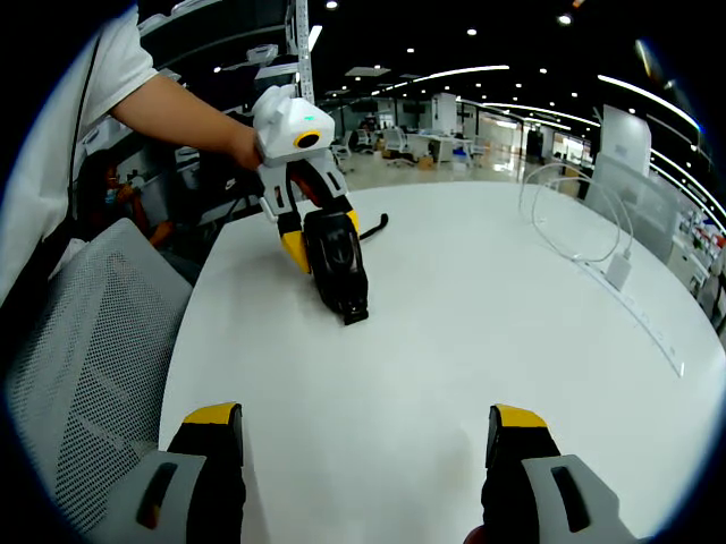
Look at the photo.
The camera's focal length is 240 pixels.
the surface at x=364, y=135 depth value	444.8 cm
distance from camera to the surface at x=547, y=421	12.3 cm
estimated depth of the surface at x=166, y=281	25.2 cm
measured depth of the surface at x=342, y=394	16.4 cm
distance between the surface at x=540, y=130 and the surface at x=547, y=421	607.6 cm
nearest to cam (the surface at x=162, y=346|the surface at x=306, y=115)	the surface at x=306, y=115
